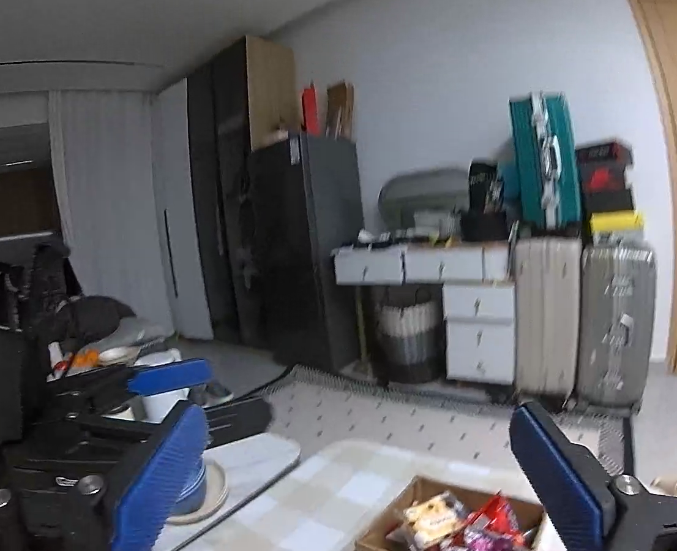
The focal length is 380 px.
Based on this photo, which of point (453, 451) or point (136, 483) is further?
point (453, 451)

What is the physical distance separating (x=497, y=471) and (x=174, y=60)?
3644 millimetres

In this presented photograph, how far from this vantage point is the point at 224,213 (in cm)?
286.3

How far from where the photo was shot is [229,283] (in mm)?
2986

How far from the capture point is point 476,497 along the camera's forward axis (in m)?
0.442

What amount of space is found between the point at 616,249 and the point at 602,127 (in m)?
0.845

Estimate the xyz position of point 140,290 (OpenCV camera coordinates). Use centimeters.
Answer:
(-194.1, 12.1, 331.3)

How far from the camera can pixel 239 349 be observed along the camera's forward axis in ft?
10.224

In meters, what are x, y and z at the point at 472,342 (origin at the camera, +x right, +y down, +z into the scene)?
(0.701, 0.348, 1.845)

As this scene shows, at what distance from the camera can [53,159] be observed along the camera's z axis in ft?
8.438

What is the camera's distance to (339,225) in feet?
7.950

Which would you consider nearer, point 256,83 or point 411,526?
point 411,526

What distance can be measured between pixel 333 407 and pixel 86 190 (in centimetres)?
294.6

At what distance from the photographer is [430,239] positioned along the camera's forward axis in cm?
201.2

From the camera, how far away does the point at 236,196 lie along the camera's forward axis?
2751 mm

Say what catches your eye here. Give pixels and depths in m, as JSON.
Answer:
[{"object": "plate", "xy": [216, 492], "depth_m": 0.730}]

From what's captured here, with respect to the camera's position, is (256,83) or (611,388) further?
(256,83)

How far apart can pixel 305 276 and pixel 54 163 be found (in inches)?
103.82
